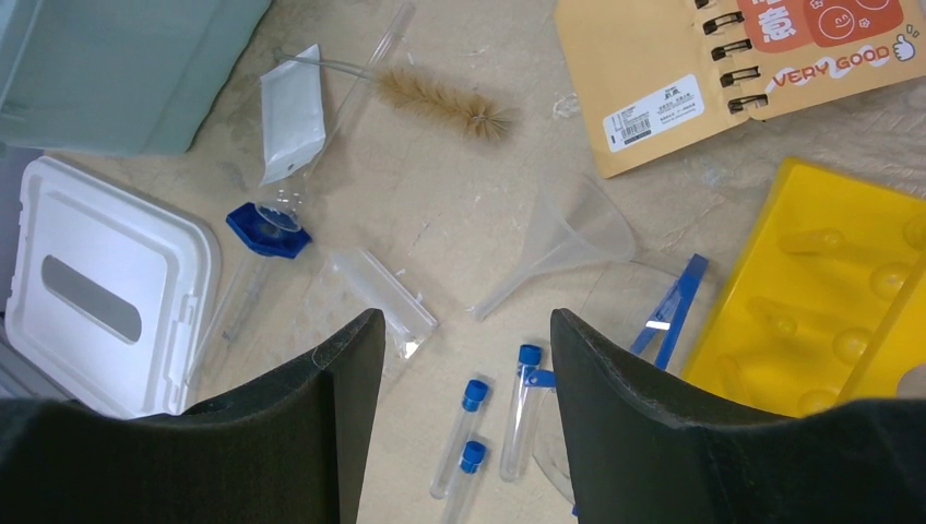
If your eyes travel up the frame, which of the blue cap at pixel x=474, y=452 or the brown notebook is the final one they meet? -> The brown notebook.
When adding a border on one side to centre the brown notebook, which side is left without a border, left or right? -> Left.
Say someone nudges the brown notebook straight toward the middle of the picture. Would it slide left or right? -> Left.
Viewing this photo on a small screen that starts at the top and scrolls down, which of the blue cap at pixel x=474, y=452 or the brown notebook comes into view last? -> The blue cap.
